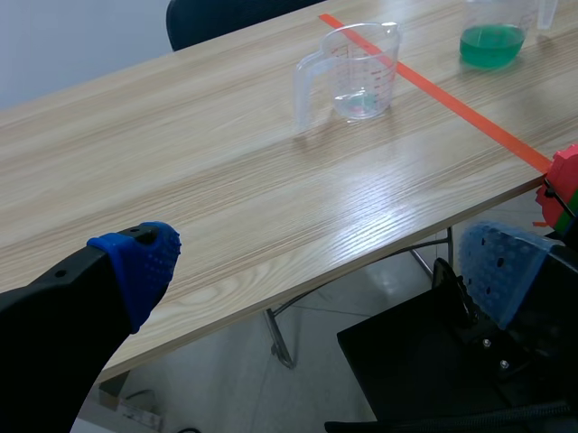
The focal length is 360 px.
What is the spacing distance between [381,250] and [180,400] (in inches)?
35.49

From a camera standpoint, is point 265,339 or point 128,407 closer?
point 128,407

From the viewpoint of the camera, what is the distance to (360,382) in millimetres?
465

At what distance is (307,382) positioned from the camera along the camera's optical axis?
0.950m

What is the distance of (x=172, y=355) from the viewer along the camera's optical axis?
1.078m

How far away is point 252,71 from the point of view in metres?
0.576

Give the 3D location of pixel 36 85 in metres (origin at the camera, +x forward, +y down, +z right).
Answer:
(0.704, -0.278, -0.511)

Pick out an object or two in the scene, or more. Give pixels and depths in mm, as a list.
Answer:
- table (227, 180): 411 mm

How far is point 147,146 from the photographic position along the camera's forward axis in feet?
1.591

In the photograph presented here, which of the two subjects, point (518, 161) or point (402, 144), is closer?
point (518, 161)

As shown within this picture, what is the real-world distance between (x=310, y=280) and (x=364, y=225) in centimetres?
7.6

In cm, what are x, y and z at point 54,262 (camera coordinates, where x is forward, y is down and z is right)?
(37.1, 4.2, -25.0)

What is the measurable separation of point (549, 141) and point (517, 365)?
0.264 meters

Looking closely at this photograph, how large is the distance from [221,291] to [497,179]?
285 millimetres

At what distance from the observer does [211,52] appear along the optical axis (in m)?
0.653

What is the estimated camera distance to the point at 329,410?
89.8cm

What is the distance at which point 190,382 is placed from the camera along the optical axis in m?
1.013

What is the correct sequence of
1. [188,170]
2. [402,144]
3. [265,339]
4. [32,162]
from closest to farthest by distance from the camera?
[402,144], [188,170], [32,162], [265,339]
